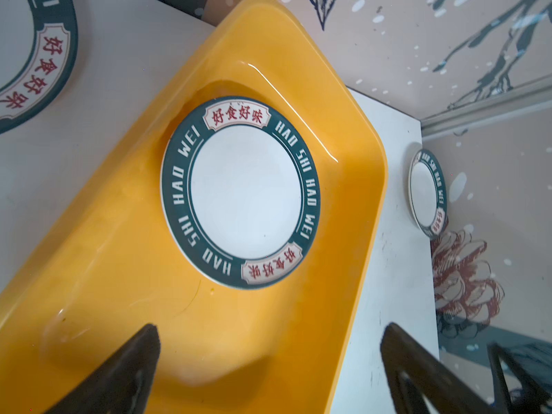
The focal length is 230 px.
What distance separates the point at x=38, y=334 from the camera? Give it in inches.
6.0 inches
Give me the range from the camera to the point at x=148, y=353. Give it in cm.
8.7 centimeters
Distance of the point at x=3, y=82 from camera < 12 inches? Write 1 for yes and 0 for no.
1
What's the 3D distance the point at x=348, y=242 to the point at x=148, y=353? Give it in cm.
24.3 centimeters
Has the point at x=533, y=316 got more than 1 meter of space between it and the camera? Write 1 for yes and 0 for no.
0
